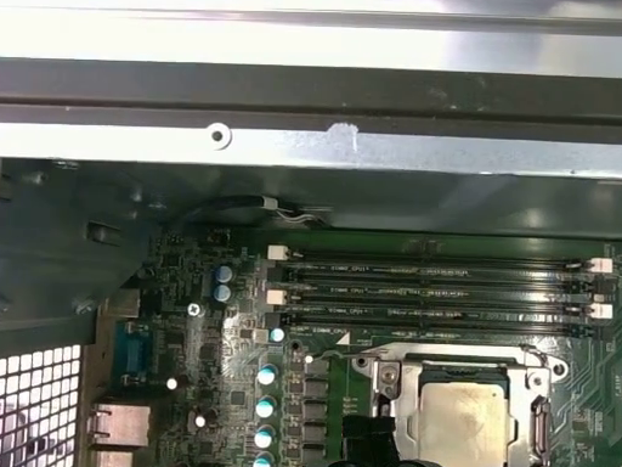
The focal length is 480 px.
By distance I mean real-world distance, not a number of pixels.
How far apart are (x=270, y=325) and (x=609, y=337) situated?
16.1cm

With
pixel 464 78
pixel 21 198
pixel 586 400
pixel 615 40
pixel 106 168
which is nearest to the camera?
pixel 464 78

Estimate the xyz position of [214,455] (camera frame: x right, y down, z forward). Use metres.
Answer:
(-0.046, 0.105, 0.227)

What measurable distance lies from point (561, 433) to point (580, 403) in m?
0.017

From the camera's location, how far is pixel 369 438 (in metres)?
0.138

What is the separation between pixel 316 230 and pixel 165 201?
0.242 feet

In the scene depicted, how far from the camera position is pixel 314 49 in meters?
0.274

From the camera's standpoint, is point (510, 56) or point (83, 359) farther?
point (510, 56)

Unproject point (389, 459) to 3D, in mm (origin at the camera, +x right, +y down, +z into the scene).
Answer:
(20, 59, 123)

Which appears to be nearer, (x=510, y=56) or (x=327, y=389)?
(x=327, y=389)

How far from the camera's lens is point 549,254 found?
0.225 meters

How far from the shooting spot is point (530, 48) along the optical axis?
0.266m

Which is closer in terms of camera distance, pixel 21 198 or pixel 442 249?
pixel 21 198

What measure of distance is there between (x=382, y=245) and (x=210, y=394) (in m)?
0.109

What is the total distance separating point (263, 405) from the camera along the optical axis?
219 millimetres

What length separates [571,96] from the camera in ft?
0.278

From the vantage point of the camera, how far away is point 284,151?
0.291ft

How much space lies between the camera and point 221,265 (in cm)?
23.6

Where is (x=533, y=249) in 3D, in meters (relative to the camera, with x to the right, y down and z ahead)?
(0.107, 0.008, 0.226)

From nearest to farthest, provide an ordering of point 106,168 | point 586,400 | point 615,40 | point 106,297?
point 106,168, point 106,297, point 586,400, point 615,40

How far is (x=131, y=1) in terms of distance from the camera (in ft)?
0.929

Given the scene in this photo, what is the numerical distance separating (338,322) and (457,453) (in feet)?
0.263
